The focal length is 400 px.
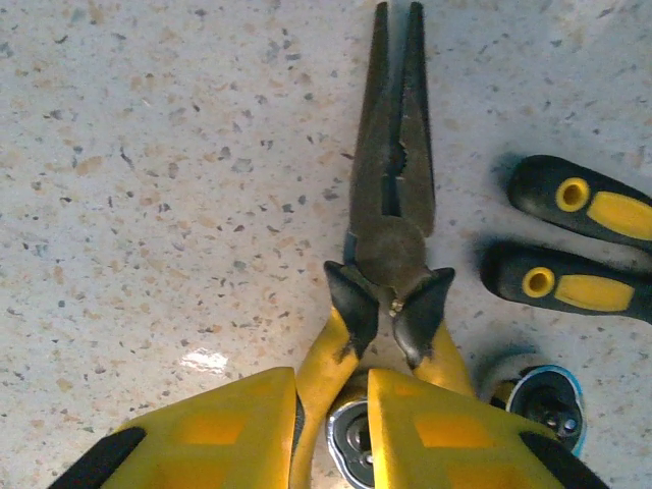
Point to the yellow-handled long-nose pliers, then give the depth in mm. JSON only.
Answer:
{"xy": [392, 235], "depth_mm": 101}

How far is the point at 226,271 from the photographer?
0.114 meters

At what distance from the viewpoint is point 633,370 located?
126mm

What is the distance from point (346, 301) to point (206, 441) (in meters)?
0.048

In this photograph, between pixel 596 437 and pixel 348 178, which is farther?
pixel 596 437

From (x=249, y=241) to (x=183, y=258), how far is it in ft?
0.064

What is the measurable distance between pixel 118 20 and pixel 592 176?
0.405 feet

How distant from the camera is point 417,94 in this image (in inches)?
3.78

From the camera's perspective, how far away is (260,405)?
7.2cm

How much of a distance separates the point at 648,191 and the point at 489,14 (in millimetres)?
67

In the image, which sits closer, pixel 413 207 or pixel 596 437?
pixel 413 207

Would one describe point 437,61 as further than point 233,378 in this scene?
No

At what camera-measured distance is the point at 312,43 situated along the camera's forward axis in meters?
0.100

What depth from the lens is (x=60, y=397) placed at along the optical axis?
0.404 feet

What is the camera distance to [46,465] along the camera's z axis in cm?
12.9

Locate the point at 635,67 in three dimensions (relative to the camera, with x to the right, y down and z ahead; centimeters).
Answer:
(8.1, -4.6, 10.3)

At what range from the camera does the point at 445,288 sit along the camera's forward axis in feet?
0.347

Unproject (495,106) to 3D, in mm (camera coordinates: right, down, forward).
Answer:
(45, -37, 105)
